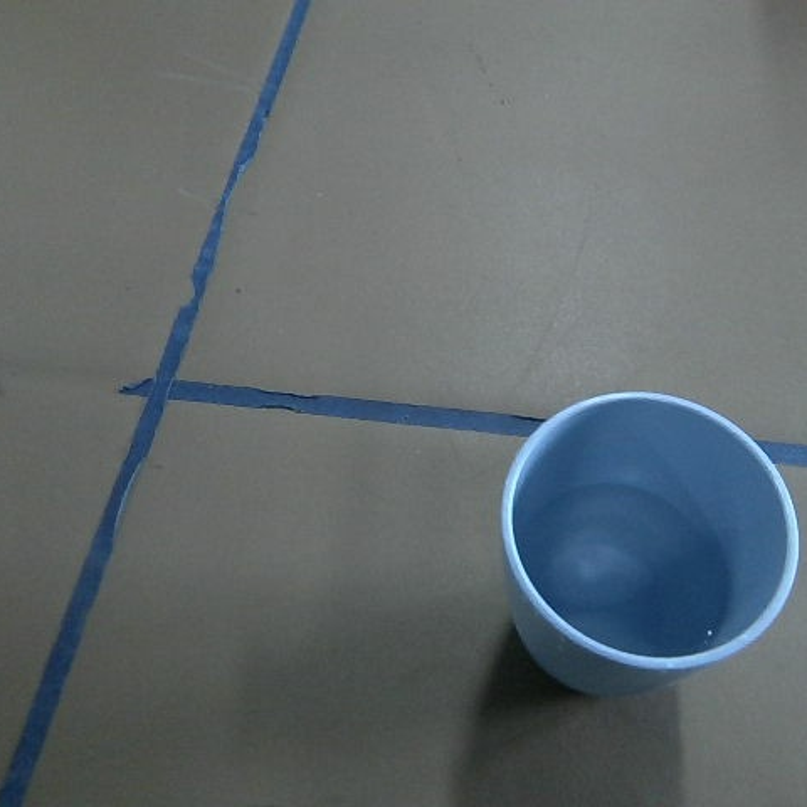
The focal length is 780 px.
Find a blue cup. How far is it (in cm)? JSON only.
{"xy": [648, 516], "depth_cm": 27.3}
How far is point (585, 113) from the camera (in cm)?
43.2
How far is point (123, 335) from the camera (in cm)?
36.8
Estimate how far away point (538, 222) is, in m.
0.396
